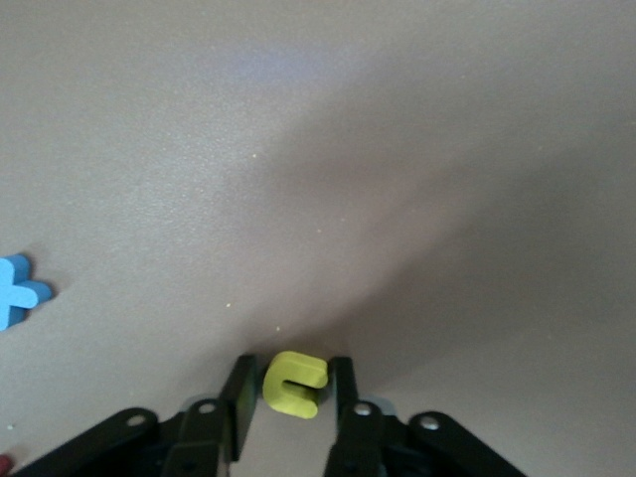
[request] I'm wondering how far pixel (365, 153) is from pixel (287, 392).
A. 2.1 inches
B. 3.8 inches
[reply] B.
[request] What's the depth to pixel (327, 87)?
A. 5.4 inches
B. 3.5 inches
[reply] A.
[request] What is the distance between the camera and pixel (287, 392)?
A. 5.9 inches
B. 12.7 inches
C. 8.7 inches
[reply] A.
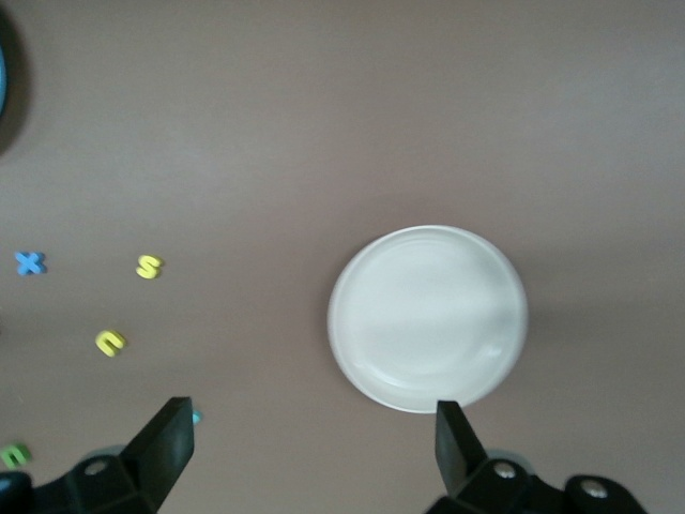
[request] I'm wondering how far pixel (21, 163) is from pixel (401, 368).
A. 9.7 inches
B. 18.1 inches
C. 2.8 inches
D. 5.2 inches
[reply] B.
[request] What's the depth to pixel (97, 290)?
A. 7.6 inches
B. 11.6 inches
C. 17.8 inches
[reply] C.
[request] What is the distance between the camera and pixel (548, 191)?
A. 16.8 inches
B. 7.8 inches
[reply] A.
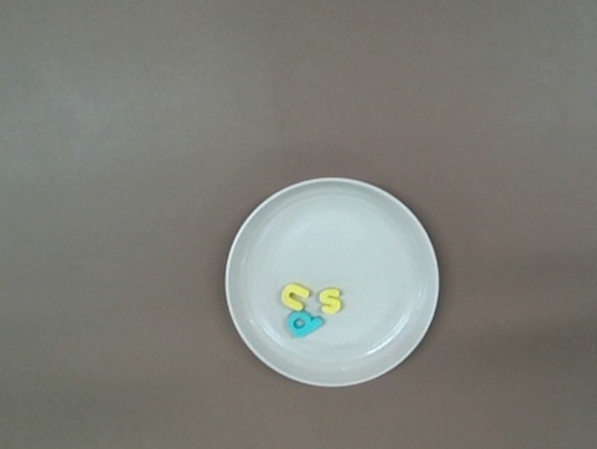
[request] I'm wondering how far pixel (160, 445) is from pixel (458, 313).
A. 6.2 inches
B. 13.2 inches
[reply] B.
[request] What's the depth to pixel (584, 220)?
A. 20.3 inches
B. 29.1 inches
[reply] A.
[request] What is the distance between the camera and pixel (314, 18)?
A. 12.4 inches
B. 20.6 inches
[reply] B.
